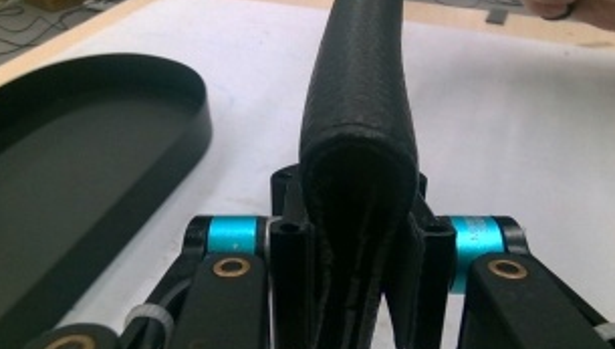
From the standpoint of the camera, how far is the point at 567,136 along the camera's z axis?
1.029ft

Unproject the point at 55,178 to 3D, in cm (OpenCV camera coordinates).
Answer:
(-16.2, 0.3, 28.0)

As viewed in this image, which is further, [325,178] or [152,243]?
[152,243]

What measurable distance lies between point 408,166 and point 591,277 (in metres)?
0.197

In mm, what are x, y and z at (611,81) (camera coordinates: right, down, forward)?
(257, -78, 372)

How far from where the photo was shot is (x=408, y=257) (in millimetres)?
83

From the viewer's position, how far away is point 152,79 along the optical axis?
1.150 ft

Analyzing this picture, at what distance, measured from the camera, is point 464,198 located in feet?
0.868

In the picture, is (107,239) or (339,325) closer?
(339,325)

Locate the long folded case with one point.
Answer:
(355, 126)

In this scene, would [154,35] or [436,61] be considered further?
[154,35]

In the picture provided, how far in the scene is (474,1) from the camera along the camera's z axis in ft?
7.747

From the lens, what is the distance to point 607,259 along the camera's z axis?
0.228 m

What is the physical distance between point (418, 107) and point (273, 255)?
28.5 centimetres

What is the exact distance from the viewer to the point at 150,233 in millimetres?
244

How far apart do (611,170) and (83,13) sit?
2.462m

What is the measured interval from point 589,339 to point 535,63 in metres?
0.400

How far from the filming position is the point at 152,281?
0.219 m
